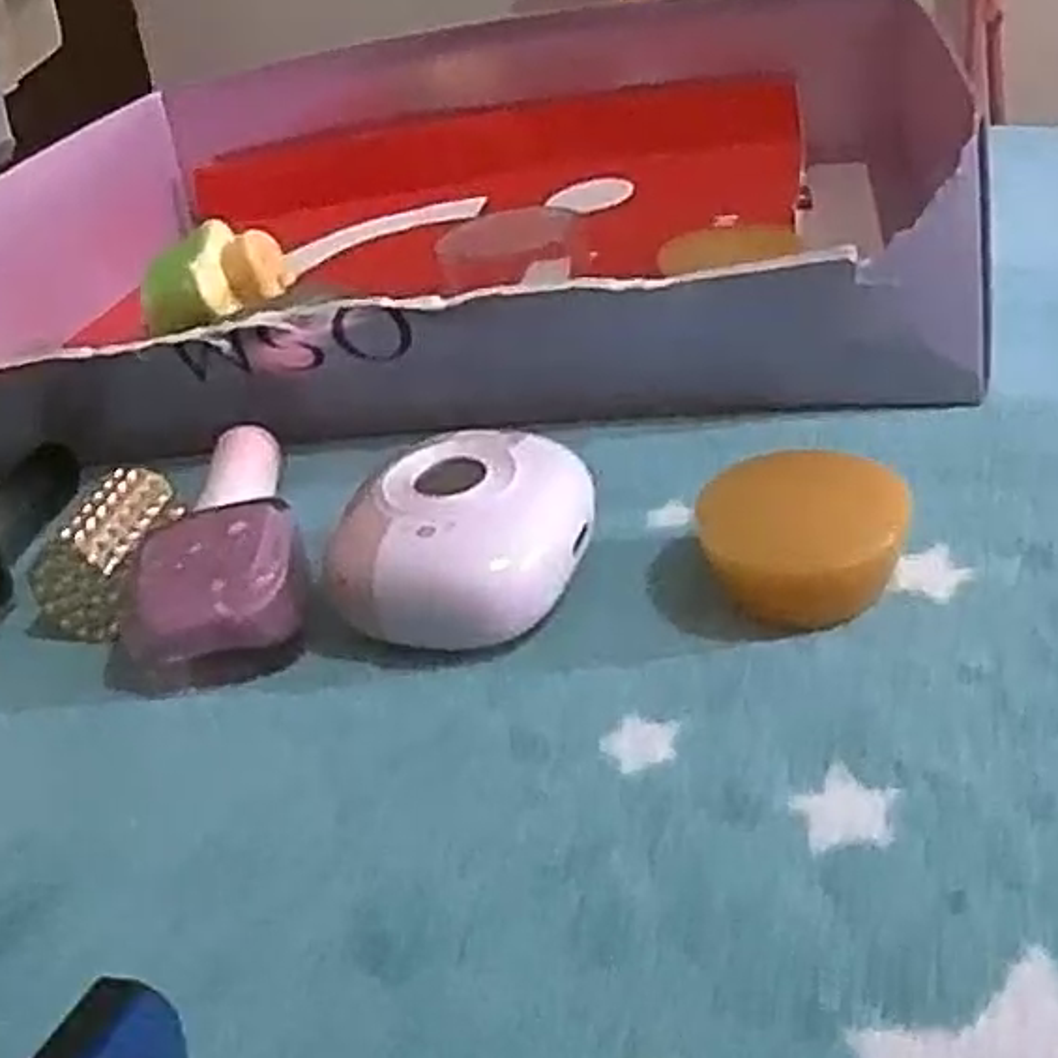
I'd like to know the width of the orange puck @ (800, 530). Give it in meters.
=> 0.035
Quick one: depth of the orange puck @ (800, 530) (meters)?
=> 0.192
